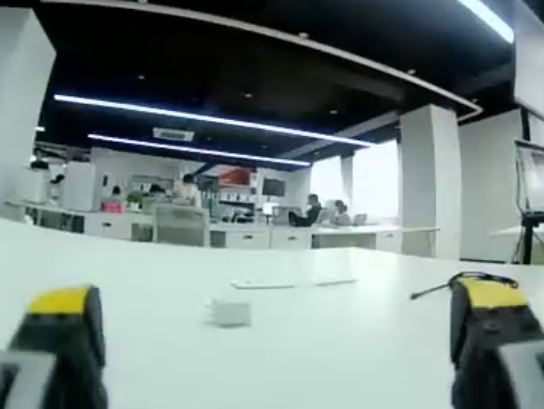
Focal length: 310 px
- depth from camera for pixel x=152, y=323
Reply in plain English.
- Somewhere near 0.4 m.
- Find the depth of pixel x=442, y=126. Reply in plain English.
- It's 4.5 m away.
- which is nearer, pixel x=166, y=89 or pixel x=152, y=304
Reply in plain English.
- Pixel x=152, y=304 is in front.
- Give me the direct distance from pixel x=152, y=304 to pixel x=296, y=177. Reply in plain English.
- That's roughly 6.1 m.
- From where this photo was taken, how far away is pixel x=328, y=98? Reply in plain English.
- Roughly 4.6 m from the viewpoint.
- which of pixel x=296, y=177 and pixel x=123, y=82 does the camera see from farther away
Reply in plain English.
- Pixel x=296, y=177 is farther.
